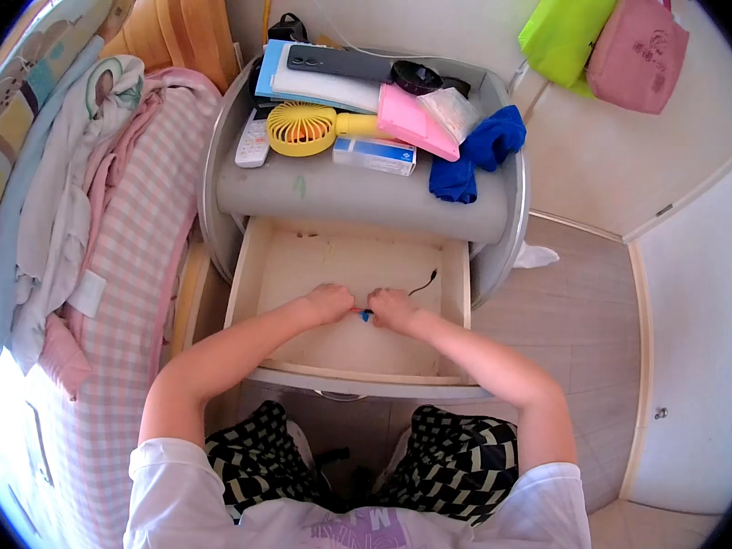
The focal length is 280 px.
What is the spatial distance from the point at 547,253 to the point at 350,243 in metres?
0.593

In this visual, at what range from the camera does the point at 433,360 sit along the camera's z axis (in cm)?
53.6

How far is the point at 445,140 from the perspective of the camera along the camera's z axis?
1.151 feet

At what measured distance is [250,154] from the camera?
0.356m

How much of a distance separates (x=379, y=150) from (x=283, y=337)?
290 mm

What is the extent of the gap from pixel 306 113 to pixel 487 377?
1.414 feet

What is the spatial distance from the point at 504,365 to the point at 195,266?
1.715 feet

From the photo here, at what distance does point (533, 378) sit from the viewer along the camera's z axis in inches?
11.03

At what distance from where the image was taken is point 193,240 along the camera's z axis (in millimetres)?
460

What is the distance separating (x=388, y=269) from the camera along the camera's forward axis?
1.942ft

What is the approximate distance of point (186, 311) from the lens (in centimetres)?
42.8

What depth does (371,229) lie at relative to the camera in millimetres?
609

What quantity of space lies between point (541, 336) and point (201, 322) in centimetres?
92.9

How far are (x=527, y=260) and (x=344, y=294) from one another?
585mm

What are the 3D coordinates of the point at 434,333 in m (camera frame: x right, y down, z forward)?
(0.102, 0.087, 0.406)

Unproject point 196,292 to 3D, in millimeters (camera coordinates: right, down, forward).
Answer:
(-306, 32, 445)

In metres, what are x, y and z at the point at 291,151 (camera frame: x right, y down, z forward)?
(-0.100, -0.166, 0.345)

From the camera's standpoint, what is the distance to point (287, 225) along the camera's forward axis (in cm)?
59.5
